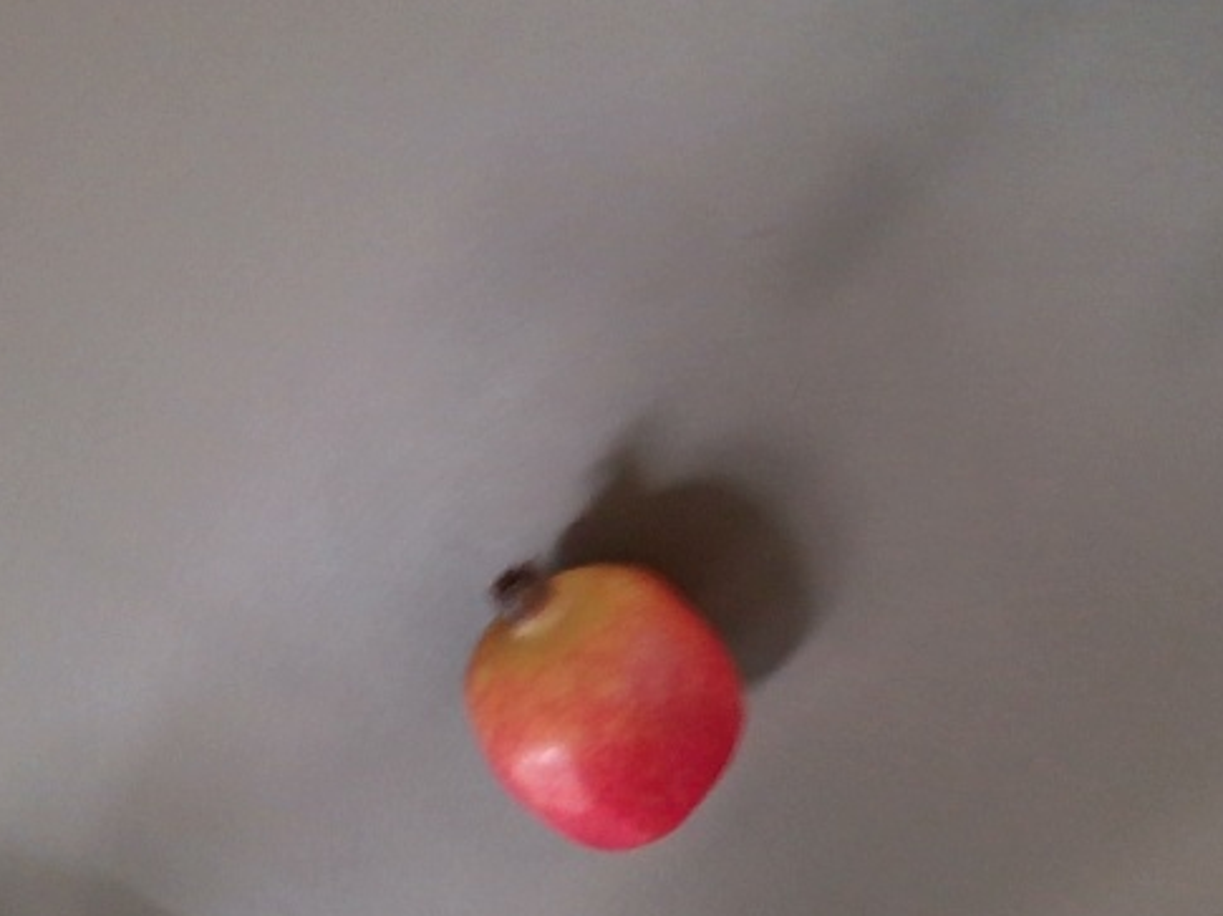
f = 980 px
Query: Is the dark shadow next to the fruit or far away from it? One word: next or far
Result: Next
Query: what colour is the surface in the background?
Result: plain grey
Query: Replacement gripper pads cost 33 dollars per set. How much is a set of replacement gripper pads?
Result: A set costs 33 dollars.
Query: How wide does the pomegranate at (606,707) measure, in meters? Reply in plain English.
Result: Maybe 0.078 meters.
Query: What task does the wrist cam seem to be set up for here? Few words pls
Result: picking up the fruit
